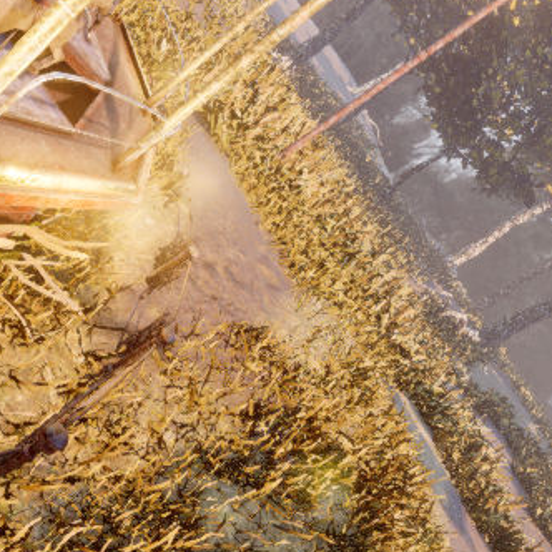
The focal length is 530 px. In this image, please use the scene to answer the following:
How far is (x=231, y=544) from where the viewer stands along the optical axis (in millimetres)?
4760

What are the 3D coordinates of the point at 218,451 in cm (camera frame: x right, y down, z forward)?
(-61, 183, 529)

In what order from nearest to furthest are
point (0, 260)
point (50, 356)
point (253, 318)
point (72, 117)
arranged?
1. point (0, 260)
2. point (50, 356)
3. point (72, 117)
4. point (253, 318)

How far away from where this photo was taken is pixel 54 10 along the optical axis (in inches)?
99.4

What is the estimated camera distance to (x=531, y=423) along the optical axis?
41242mm

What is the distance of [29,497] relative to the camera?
3769 mm

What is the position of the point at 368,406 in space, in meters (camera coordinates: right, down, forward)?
(1.38, 2.07, 8.40)

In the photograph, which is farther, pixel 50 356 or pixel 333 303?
pixel 333 303

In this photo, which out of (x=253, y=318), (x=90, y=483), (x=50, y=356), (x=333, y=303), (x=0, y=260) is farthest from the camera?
(x=333, y=303)

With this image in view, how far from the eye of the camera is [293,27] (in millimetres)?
4240

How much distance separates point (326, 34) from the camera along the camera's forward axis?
52.9 m

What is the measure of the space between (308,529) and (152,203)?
4.78 meters

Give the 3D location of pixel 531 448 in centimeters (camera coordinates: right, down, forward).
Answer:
(1351, 954, 3037)

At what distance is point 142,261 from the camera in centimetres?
675

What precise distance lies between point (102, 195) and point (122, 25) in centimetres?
432

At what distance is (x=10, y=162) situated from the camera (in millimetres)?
3041

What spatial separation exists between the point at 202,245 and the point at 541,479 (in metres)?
20.7

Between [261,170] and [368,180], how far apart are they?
127ft

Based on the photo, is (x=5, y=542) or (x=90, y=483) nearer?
(x=5, y=542)

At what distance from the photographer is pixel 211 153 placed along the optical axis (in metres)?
11.1

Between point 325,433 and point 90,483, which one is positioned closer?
point 90,483

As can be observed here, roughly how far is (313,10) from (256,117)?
9344 millimetres

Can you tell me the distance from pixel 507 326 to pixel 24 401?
40.8 metres
